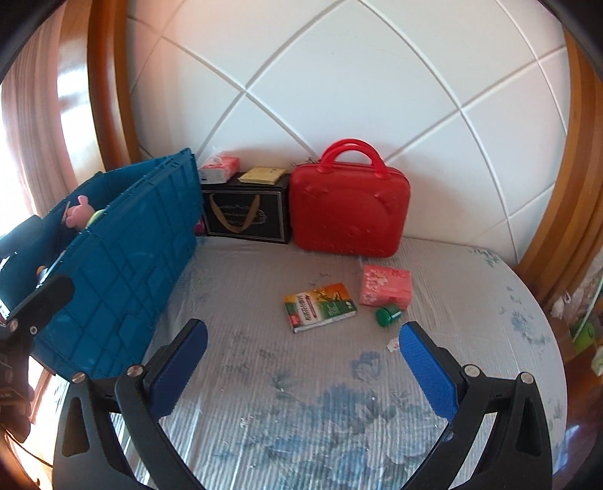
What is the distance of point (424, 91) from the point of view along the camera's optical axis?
42.4 centimetres

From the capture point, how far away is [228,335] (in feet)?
1.484

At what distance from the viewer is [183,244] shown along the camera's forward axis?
1.655 feet

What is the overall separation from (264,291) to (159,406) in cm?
49.3

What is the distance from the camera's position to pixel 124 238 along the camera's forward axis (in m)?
0.300

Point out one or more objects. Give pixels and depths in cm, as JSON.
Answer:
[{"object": "blue crate", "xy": [124, 260], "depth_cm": 30.2}, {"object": "yellow card", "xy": [262, 175], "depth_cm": 60.4}, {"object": "green cap", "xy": [388, 316], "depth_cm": 44.2}, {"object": "red carry case", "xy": [351, 211], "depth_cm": 51.7}, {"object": "orange-green flat box", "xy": [320, 307], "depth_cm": 48.3}, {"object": "black gift box", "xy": [247, 213], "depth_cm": 62.7}]

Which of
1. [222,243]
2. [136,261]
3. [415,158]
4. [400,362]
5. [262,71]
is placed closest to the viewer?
[136,261]

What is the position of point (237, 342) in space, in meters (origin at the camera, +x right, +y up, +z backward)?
(-0.132, -0.179, -0.441)

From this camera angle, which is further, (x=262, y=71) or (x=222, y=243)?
(x=222, y=243)

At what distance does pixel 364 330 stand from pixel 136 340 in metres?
0.455

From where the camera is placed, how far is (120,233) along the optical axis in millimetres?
288

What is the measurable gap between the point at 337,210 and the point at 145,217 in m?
0.410

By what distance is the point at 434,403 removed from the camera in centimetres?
6.6

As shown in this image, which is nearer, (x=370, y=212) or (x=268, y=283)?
(x=370, y=212)

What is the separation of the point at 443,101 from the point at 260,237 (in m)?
0.661

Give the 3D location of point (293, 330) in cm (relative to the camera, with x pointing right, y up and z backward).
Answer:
(-1.7, -15.5, -45.6)

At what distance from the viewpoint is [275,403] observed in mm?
344

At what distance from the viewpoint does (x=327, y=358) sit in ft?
1.356
